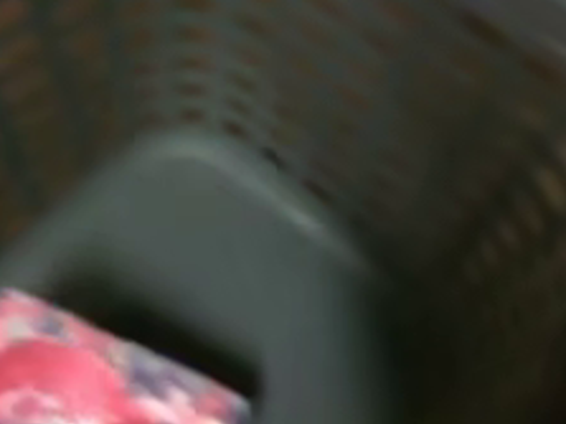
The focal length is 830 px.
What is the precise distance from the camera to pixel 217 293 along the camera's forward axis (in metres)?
0.494

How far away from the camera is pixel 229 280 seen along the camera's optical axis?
0.498 meters

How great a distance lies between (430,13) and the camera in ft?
1.134

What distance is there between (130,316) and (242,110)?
13.3 centimetres

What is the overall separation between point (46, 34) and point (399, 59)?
162 millimetres

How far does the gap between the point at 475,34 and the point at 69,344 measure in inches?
8.92

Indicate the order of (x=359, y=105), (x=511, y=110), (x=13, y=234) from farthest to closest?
(x=13, y=234), (x=359, y=105), (x=511, y=110)

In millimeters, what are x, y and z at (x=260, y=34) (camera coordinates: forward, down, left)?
(437, -92, 10)

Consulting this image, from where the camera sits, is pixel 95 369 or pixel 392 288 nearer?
pixel 95 369

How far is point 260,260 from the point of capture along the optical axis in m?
0.505

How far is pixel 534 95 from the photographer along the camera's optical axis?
0.335m

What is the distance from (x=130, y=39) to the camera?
45.5 centimetres

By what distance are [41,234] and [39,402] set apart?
13.2cm

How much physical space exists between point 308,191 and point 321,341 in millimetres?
93

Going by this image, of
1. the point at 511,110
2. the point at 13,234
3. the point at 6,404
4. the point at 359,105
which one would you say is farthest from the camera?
the point at 13,234

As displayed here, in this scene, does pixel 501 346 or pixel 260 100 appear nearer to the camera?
pixel 501 346

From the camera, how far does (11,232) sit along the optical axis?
0.476 meters

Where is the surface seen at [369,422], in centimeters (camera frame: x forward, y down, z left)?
(46.4, 11.8, -4.9)

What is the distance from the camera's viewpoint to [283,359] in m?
0.479

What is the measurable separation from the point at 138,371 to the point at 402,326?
0.163m

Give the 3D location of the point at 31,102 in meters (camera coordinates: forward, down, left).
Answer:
(0.426, -0.053, 0.118)

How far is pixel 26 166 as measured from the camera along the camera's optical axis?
1.487ft

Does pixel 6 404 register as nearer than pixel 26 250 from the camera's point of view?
Yes
